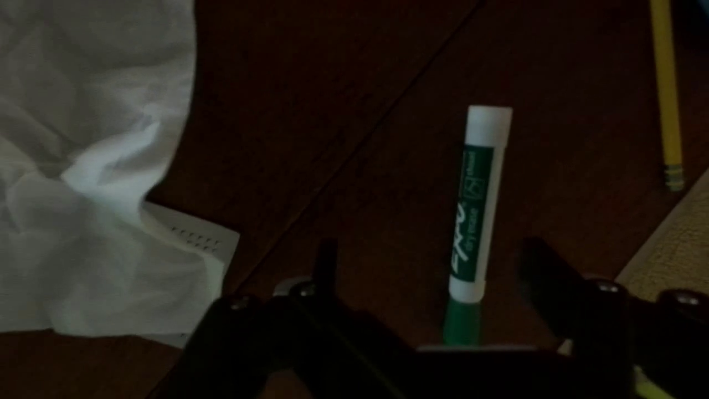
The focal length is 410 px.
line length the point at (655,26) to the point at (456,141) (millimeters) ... 109
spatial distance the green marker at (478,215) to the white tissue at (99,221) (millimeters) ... 159
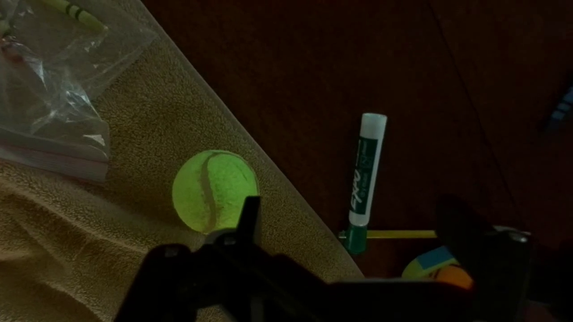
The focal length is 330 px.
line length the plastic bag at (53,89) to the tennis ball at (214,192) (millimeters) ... 137
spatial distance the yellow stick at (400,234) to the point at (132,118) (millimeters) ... 247
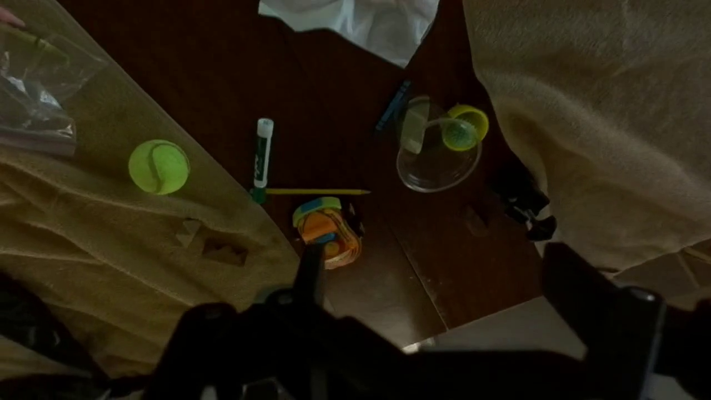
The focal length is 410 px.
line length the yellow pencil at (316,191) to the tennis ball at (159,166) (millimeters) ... 207
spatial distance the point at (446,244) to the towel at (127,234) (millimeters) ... 492
